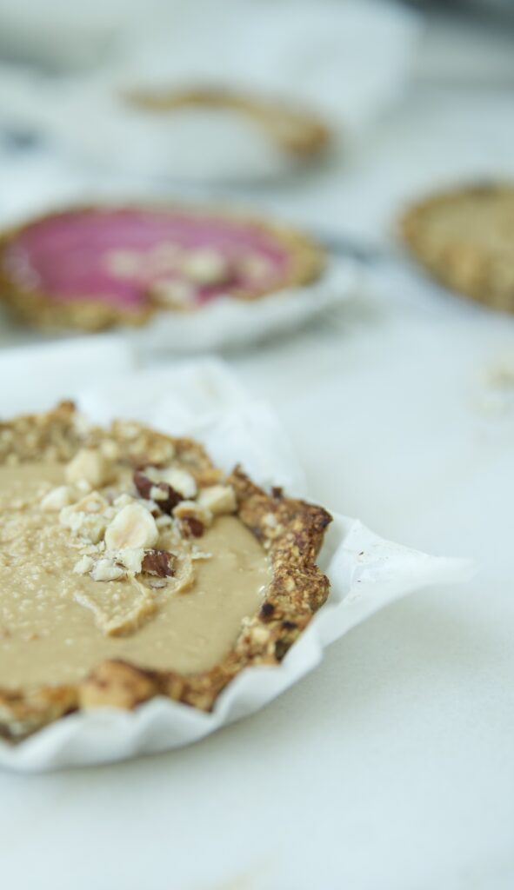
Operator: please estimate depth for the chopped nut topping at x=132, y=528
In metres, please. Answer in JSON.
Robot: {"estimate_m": 0.398}
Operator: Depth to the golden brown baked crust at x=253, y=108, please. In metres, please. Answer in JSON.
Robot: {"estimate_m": 0.728}
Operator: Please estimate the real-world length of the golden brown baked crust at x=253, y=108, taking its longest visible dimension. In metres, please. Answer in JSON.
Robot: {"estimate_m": 0.093}
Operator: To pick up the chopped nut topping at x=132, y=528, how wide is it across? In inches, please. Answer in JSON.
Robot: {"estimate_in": 0.5}
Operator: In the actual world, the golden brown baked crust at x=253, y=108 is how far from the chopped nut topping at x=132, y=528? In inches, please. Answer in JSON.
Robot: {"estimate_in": 14.7}
